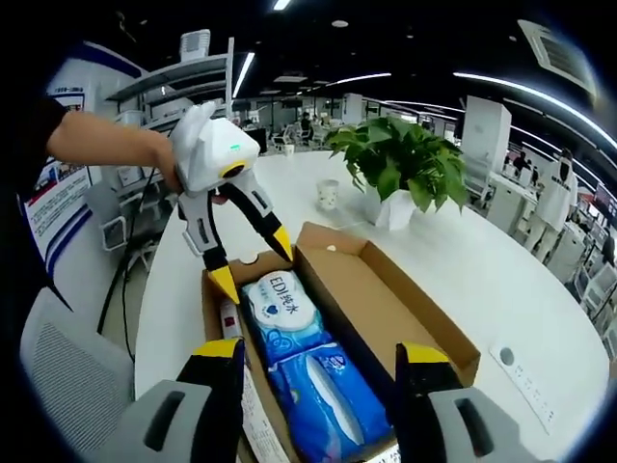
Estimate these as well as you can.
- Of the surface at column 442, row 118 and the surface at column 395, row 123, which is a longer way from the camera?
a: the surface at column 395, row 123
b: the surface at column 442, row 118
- b: the surface at column 442, row 118
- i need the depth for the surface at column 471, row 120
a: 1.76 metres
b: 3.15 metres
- b: 3.15 metres
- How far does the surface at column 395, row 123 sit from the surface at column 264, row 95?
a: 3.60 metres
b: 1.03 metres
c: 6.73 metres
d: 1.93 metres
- c: 6.73 metres
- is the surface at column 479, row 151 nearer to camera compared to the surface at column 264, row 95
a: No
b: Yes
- b: Yes
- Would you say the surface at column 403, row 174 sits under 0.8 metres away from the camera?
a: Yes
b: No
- a: Yes
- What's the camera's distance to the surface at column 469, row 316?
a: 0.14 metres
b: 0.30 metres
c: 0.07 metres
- b: 0.30 metres
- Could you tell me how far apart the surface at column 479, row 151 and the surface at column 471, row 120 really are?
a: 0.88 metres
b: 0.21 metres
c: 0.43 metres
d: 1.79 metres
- a: 0.88 metres
